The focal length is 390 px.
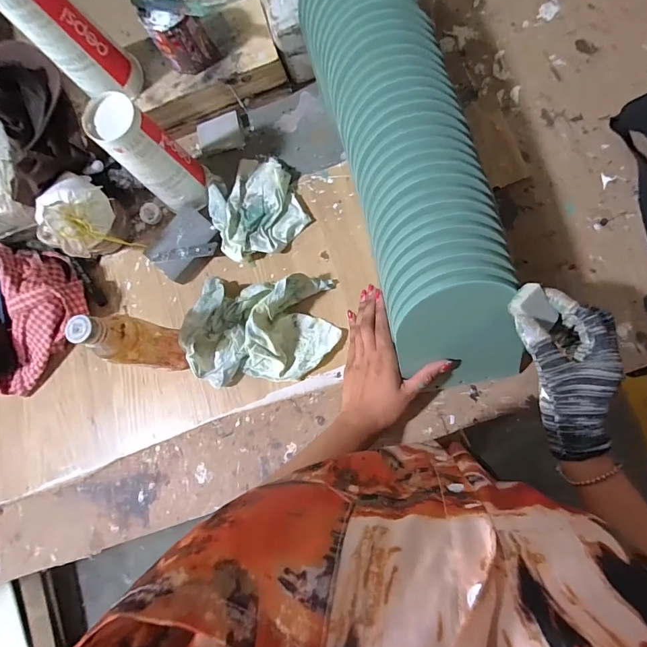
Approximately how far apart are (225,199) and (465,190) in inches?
14.17

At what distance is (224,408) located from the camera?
1.852 feet

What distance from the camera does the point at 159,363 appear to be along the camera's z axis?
53.6 cm

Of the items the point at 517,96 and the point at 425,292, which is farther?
the point at 517,96

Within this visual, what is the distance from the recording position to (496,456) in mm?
1194

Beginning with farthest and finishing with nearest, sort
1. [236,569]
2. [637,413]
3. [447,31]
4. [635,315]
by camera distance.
1. [637,413]
2. [447,31]
3. [635,315]
4. [236,569]

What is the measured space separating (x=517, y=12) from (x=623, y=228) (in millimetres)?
363

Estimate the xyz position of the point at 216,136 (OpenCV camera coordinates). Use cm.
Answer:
(-16.2, -29.0, 64.0)

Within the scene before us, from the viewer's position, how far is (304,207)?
589mm

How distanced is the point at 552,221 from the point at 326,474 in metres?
0.465

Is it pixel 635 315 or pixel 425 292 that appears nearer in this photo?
pixel 425 292

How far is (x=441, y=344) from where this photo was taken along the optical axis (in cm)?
50.3

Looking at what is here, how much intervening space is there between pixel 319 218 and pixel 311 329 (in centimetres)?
16.6

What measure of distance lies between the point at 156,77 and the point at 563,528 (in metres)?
0.719

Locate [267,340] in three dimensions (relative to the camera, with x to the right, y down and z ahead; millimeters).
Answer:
(-69, 23, 525)

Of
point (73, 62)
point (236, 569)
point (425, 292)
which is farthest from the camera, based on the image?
point (73, 62)

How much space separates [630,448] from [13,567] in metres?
1.549

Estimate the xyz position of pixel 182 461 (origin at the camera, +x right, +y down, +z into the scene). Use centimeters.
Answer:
(-18.8, 19.1, 56.4)

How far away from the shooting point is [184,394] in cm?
58.3

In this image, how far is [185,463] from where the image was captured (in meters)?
0.562

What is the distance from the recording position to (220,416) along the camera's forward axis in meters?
0.565

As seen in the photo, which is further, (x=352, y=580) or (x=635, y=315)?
(x=635, y=315)

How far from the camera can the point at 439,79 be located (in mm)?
424
